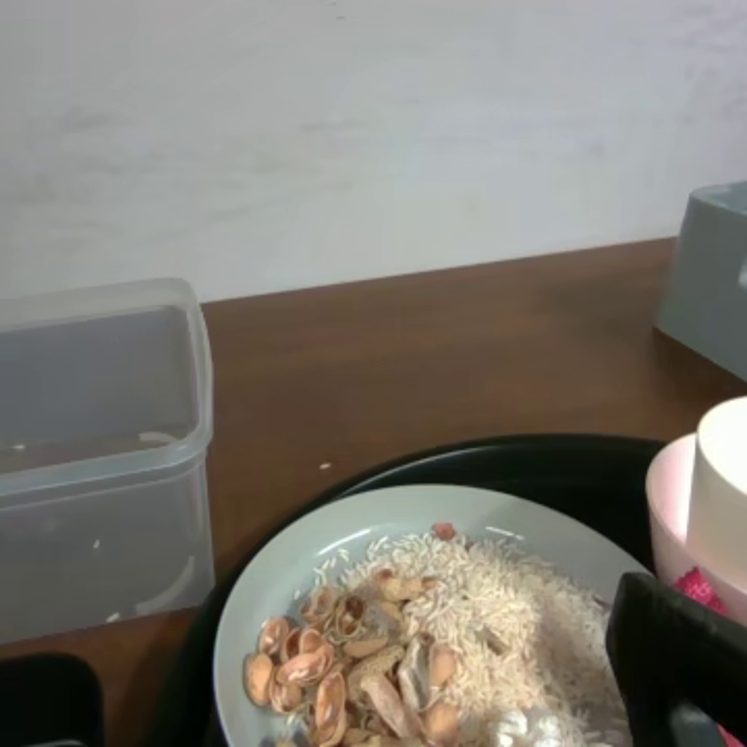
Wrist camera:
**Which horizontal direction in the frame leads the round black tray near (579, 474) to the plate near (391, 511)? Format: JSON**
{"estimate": "left"}

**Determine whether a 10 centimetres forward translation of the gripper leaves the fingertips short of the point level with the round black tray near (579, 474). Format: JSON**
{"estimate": true}

